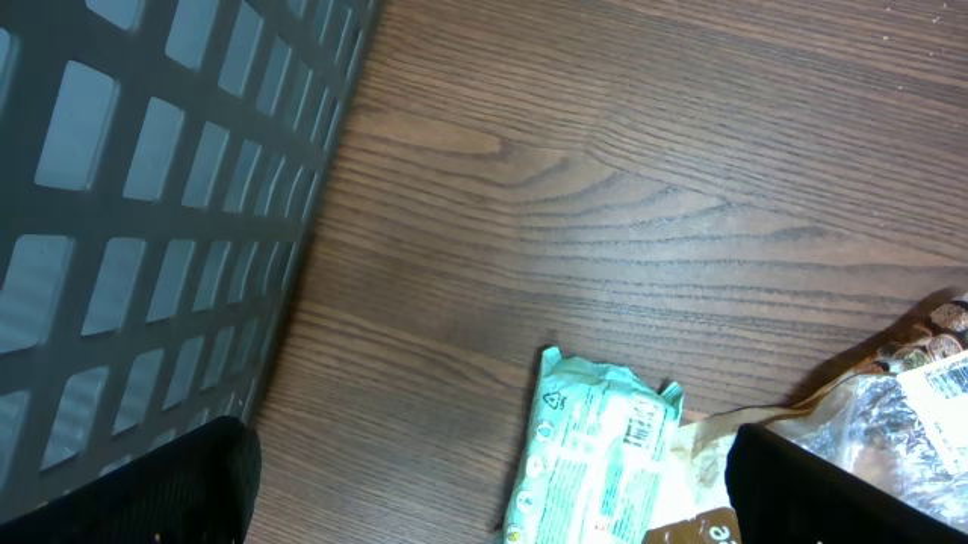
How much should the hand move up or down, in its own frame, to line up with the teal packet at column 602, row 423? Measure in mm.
112 millimetres down
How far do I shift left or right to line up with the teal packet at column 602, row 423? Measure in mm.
62 millimetres right
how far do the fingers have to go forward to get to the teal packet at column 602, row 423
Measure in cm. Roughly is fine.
13 centimetres
